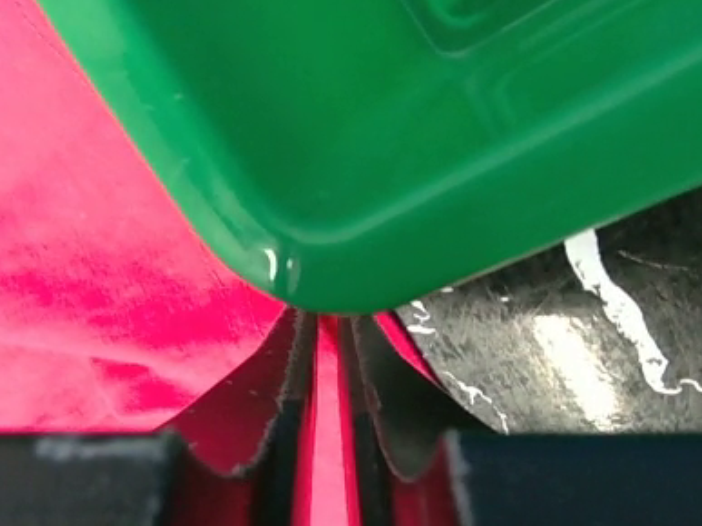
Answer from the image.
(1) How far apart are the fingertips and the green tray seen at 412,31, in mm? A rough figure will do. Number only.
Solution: 61
